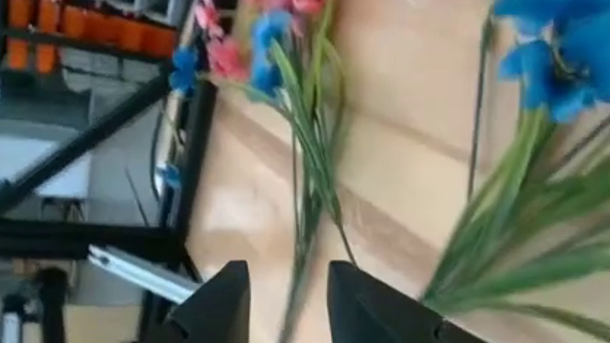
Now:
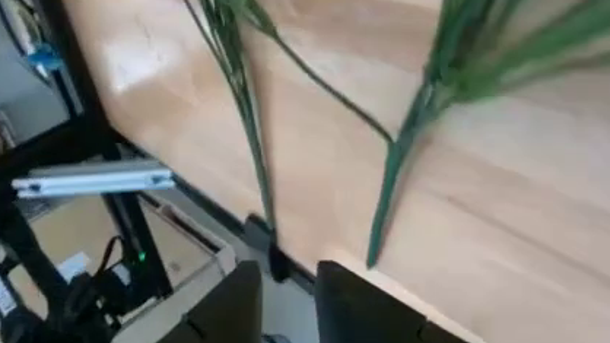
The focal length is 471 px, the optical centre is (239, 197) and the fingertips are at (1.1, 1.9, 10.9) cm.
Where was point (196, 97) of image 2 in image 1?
[266, 253]
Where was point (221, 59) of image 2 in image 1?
[298, 231]
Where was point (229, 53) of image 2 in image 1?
[306, 228]
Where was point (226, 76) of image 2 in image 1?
[295, 244]
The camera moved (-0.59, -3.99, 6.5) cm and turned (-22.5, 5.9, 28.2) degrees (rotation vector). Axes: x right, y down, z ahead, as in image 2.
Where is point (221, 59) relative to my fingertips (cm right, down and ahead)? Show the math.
Same point in image 1: (298, 231)
Lens distortion: small
With the camera's turn undone = (298, 231) rotated by (22.5, -5.9, -28.2) degrees = (215, 26)
Disparity in y = 26 − 59 = -33 px
Pixels from centre = 26 − 197 = -171 px
Depth = (focal length × move down − pixels from centre × move ahead) / disparity = (471 × (-3.99) − (-171) × 6.5) / (-33) = (-1879.29 − (-1111.5)) / (-33) = -767.79 / (-33) = 23.3 cm
Right of the camera = (x − centre x) × depth / focal length = (221 − 239) × 23.3 / 471 = -0.9 cm
Down from the camera = (y − centre y) × depth / focal length = (59 − 197) × 23.3 / 471 = -6.8 cm
Offset = (right, down, depth) − fingertips = (-0.9, -6.8, 23.3) − (1.1, 1.9, 10.9) = (-2.0, -8.7, 12.4) cm
Would the fingertips close on that exact spot? no
